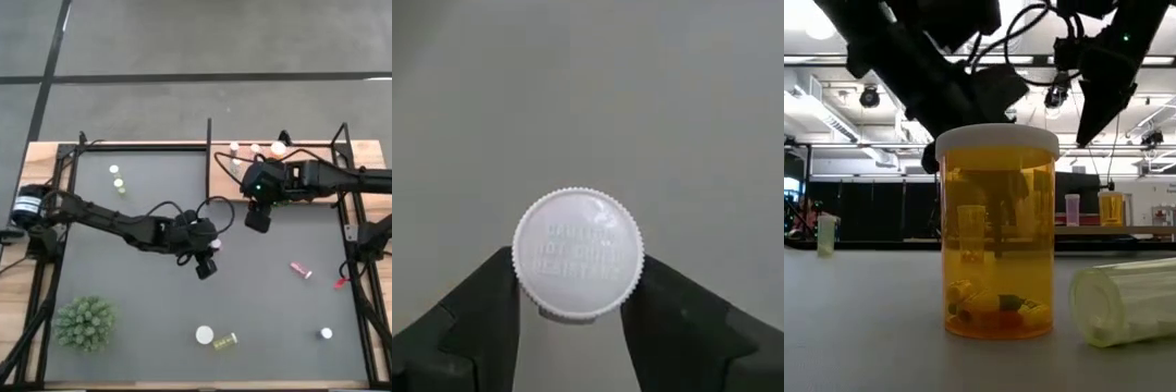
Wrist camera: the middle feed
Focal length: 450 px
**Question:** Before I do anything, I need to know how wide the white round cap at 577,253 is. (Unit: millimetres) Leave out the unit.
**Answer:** 25

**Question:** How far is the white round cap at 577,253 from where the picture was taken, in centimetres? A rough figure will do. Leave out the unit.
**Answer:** 9

